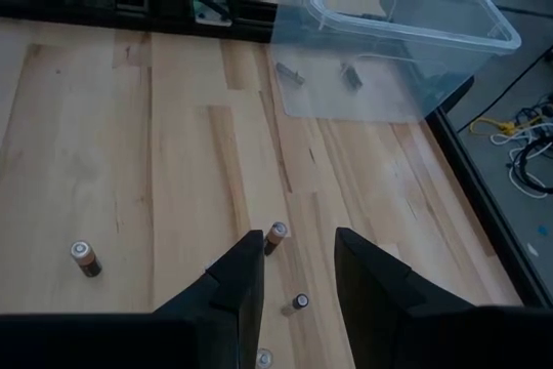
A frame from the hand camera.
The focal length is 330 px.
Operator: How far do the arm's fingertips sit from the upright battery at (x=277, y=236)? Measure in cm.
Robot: Roughly 17.6cm
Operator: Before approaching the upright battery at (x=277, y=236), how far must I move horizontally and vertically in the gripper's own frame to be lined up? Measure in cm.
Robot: Right by 0.3cm; down by 8.4cm
